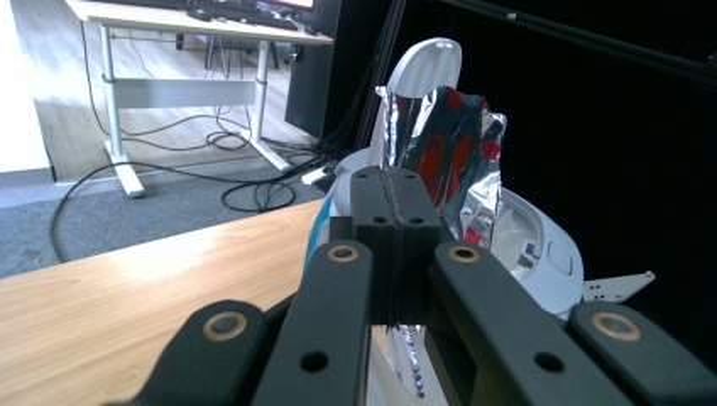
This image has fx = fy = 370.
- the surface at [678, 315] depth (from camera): 0.98 m
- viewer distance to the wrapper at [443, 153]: 0.14 m
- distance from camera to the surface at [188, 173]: 1.84 m
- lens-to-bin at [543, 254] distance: 0.28 m
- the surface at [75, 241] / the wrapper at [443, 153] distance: 1.57 m
